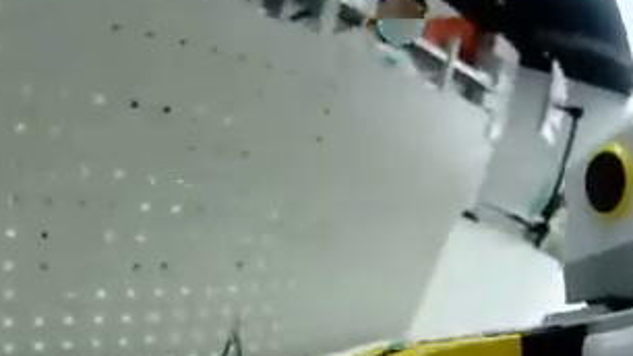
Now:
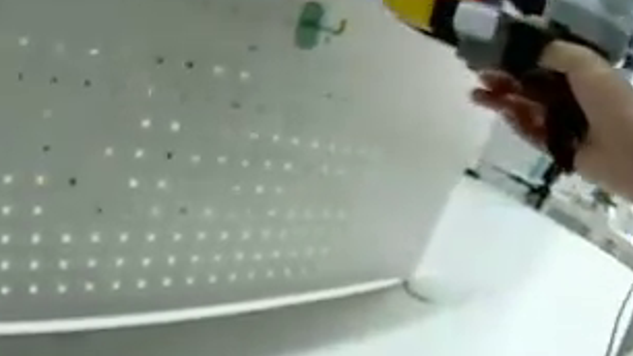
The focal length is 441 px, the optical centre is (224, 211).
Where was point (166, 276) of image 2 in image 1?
[145, 353]
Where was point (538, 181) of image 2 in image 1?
[537, 218]
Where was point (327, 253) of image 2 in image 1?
[316, 322]
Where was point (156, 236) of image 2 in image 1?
[132, 317]
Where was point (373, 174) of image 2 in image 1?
[362, 241]
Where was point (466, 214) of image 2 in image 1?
[463, 259]
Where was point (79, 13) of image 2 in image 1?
[43, 94]
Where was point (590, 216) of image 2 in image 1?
hidden
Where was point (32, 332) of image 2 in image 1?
out of view
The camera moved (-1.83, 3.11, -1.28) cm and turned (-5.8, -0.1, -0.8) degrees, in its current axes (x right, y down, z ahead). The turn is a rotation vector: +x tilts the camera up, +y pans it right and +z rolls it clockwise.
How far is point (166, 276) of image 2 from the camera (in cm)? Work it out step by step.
In image 1: (145, 353)
Lens distortion: too large to triangulate
Depth by eye: about 42.1 cm
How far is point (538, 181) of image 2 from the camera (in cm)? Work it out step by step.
In image 1: (537, 218)
Lens distortion: too large to triangulate
Depth by eye: about 195.2 cm
